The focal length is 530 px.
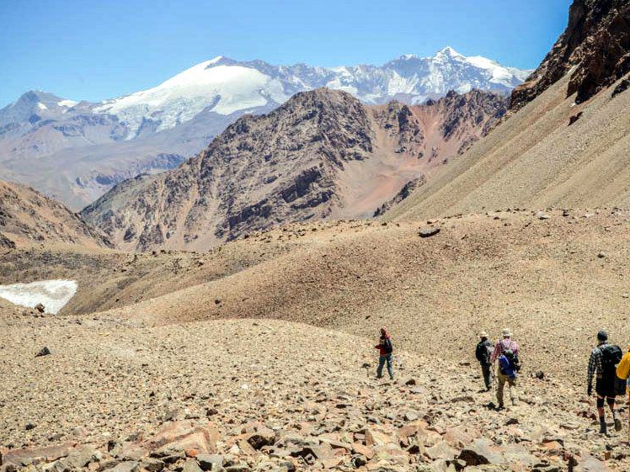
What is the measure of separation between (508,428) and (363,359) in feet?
23.7

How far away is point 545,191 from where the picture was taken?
5236 cm

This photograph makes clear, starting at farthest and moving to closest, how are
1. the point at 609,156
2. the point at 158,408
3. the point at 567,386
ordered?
the point at 609,156
the point at 567,386
the point at 158,408

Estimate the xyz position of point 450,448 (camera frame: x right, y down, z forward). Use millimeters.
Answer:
(2331, 3670, 8963)

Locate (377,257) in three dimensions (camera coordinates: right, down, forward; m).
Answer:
(3.40, 1.18, 28.31)

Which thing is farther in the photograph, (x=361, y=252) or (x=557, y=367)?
(x=361, y=252)

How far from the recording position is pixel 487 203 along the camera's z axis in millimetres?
57553

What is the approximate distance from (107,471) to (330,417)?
4.25 metres

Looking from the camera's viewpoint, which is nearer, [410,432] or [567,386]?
[410,432]

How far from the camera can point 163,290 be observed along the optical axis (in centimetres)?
3899

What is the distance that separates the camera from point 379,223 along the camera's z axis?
3641 centimetres

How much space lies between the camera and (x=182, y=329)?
2131 cm

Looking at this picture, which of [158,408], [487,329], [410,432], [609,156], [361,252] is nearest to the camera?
[410,432]

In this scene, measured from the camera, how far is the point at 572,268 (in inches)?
871

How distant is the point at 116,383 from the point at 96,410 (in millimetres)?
1814

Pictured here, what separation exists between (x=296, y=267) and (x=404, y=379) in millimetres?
15405

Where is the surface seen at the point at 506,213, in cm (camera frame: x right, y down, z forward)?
(1077, -128, 2904)

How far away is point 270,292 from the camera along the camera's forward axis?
29165 millimetres

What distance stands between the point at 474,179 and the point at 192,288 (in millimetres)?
48240

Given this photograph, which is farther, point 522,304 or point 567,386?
point 522,304

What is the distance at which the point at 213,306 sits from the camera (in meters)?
29.8

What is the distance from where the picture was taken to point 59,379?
14.3m

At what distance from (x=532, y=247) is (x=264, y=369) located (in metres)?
15.2
